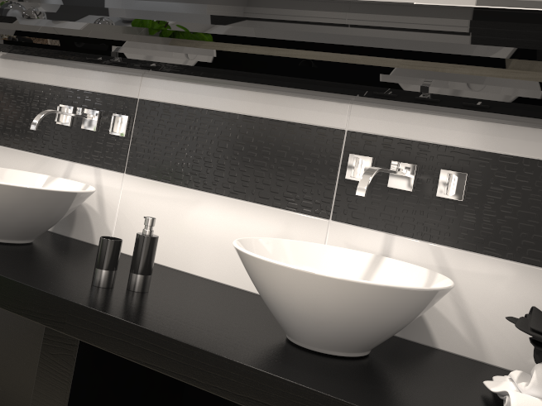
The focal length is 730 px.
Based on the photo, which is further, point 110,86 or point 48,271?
point 110,86

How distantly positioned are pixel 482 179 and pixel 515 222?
0.48 ft

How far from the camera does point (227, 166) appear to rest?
244cm

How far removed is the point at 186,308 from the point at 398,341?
59cm

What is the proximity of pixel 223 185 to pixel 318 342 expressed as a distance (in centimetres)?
84

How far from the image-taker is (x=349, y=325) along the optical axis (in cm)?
168

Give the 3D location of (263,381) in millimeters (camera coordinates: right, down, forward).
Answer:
(-15, 369, 1561)

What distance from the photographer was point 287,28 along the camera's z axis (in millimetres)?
2046

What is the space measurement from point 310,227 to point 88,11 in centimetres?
106

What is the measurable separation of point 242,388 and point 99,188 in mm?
1366

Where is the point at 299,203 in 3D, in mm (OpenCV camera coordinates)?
(88, -1, 2291)

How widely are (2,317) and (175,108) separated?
38.4 inches

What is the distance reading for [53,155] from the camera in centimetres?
288

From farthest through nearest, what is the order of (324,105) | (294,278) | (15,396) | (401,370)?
(15,396) → (324,105) → (401,370) → (294,278)

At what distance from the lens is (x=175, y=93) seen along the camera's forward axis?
2575mm

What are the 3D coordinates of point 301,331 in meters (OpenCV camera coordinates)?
(0.07, 0.30, 1.74)

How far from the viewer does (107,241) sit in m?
2.06

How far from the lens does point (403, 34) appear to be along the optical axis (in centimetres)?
186

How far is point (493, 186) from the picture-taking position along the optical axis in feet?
6.46

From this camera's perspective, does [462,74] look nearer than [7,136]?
Yes

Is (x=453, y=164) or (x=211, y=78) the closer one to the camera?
(x=453, y=164)

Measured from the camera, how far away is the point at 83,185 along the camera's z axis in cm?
271

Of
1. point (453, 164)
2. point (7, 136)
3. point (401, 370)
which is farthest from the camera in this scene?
point (7, 136)
